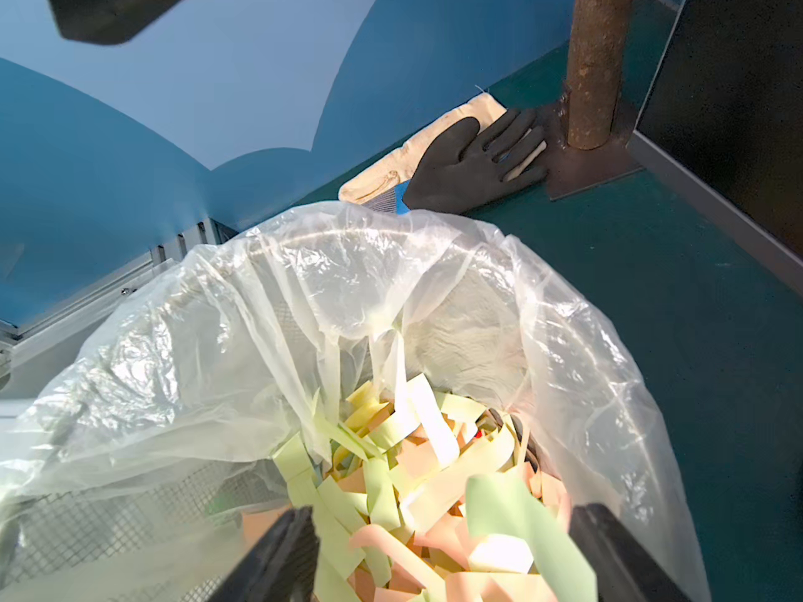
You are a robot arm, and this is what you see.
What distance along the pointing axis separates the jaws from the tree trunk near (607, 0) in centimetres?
36.7 cm
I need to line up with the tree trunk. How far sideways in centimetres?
right 14.4 cm
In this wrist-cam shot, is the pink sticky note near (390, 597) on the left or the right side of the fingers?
left
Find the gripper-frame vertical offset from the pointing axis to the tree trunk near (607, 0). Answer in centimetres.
up 13.6 cm
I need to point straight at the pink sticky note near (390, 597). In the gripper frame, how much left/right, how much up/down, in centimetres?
left 3.0 cm, then down 19.0 cm
